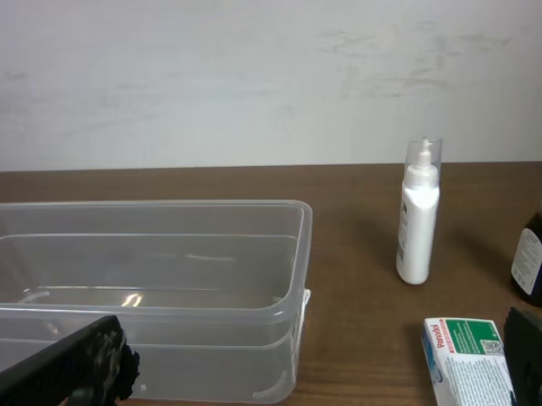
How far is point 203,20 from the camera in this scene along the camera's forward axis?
1.825 ft

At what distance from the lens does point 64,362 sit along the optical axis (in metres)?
0.073

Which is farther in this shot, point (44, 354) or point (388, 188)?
point (388, 188)

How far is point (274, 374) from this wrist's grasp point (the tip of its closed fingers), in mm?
162

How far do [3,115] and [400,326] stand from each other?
74.5cm

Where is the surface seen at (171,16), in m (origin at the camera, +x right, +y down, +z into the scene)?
(-0.149, -0.281, 0.560)

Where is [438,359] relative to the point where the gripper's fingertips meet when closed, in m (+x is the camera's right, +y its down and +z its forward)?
(0.108, 0.073, 0.147)

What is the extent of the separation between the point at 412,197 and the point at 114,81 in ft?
1.743

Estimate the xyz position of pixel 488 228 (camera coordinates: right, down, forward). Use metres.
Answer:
(0.251, 0.029, 0.403)

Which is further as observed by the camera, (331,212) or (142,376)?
(331,212)

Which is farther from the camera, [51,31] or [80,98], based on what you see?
[80,98]

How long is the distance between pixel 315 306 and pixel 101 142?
1.743 ft

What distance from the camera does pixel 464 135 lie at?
0.574 meters

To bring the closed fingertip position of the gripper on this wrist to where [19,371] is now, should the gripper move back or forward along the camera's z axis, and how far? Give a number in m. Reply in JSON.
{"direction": "back", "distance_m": 0.028}

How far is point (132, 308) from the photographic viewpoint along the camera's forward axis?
22.0 centimetres

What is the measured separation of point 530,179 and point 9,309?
612 mm

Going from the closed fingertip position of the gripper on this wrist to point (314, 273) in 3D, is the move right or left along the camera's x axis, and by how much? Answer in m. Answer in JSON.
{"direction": "right", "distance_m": 0.038}

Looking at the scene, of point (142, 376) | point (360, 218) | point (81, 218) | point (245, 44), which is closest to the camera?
point (142, 376)

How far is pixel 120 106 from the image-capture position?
642mm

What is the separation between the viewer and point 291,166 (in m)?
0.638

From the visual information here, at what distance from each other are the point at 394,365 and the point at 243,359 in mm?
119

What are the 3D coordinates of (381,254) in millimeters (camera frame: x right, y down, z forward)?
(118, 55, 383)

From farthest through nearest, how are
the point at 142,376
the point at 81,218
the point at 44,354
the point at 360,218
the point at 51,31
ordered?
the point at 51,31, the point at 360,218, the point at 81,218, the point at 142,376, the point at 44,354

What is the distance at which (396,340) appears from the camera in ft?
0.944

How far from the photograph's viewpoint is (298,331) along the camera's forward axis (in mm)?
257

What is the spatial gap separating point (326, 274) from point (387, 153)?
0.323 meters

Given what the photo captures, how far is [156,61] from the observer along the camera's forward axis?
596 millimetres
